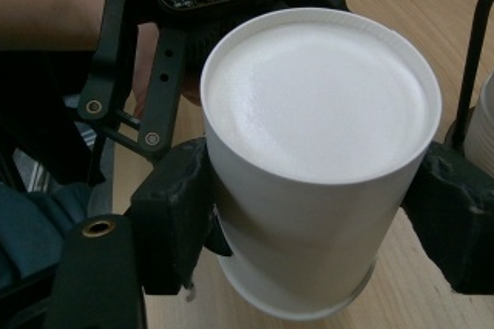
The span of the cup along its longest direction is 96mm.
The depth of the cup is 76mm.
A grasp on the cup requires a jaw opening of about 48mm.
